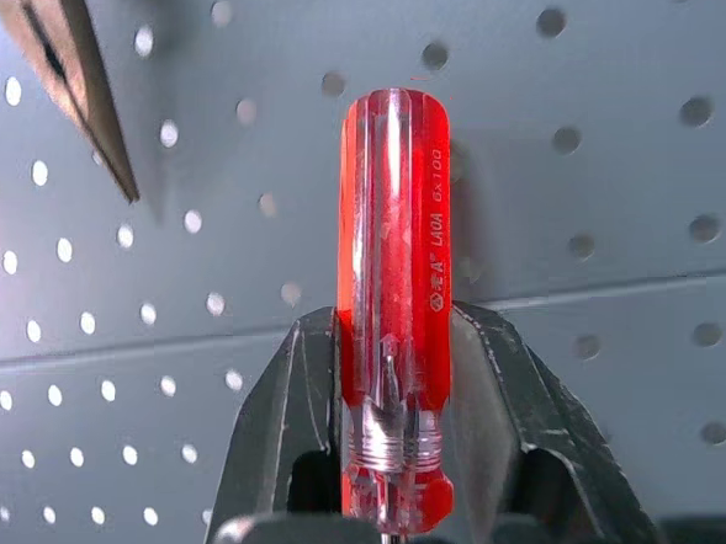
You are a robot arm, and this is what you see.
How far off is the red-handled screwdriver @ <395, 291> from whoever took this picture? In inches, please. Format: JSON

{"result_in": 3.7}

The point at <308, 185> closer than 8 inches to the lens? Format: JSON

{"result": true}

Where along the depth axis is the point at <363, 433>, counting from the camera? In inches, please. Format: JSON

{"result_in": 3.7}

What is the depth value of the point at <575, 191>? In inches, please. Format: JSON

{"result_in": 4.5}

